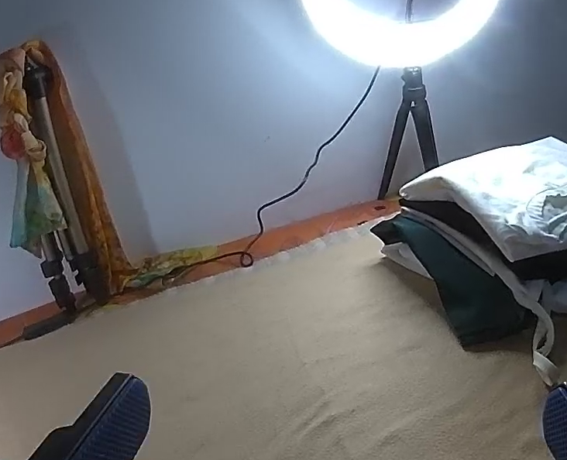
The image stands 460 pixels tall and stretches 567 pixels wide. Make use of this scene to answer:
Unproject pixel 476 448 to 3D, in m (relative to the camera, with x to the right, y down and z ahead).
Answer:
(0.133, 0.155, 0.290)

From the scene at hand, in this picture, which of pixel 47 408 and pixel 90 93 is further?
pixel 90 93

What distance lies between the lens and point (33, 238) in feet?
1.72

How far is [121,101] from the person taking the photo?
1.846 ft

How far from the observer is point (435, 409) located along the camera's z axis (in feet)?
1.09

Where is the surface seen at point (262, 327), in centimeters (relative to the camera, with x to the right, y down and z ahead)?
(-2.2, 9.8, 47.7)

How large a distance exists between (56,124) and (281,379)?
0.39 metres

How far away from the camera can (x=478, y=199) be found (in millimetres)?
389

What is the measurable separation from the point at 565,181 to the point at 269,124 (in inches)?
14.93

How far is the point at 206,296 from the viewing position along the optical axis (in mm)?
554

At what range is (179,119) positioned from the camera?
594 mm

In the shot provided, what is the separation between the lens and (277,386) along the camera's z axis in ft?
1.29

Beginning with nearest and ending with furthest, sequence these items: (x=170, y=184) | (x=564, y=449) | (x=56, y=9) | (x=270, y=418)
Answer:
(x=564, y=449) → (x=270, y=418) → (x=56, y=9) → (x=170, y=184)

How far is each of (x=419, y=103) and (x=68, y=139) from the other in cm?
45.4

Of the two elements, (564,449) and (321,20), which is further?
(321,20)

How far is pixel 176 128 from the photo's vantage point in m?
0.60

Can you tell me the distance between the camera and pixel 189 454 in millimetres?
335

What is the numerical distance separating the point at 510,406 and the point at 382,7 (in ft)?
1.59

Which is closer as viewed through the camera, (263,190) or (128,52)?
(128,52)

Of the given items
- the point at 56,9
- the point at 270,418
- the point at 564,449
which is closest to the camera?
the point at 564,449

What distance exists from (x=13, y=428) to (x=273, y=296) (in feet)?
1.05

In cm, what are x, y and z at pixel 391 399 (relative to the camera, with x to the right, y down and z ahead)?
(8.4, 13.5, 35.4)

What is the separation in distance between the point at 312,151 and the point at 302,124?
0.139 feet
